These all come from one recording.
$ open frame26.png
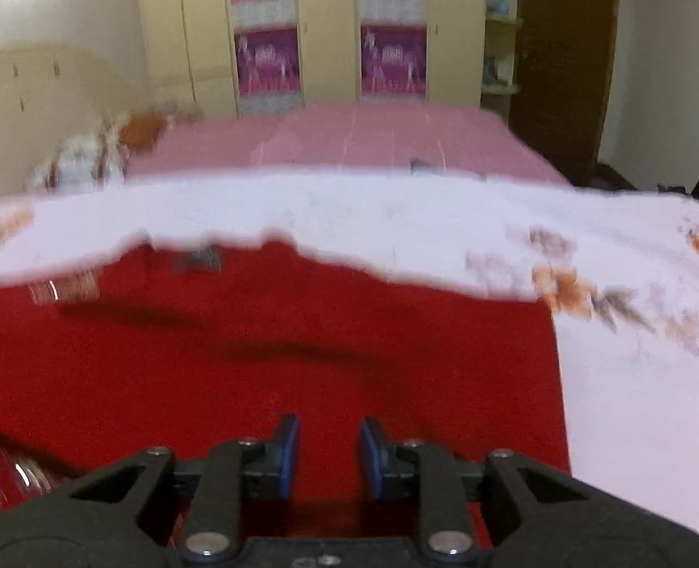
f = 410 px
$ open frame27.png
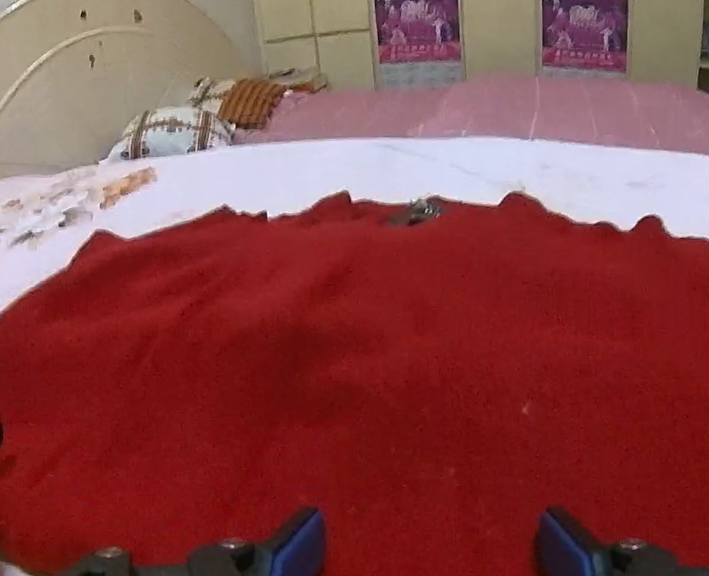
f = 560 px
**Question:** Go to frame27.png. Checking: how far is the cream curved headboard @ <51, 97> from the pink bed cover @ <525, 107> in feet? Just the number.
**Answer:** 4.5

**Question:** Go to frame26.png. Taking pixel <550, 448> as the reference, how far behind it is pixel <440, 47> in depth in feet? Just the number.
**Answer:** 6.5

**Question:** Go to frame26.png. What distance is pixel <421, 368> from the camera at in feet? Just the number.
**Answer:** 0.6

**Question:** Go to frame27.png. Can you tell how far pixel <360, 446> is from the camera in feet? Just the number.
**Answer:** 0.6

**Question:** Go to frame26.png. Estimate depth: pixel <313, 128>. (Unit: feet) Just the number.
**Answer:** 4.9

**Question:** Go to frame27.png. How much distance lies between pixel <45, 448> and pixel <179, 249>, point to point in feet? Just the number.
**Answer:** 0.5

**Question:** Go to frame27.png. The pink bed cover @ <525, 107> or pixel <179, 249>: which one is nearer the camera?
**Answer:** pixel <179, 249>

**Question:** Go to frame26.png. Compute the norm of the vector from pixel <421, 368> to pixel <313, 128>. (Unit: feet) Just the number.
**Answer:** 4.8

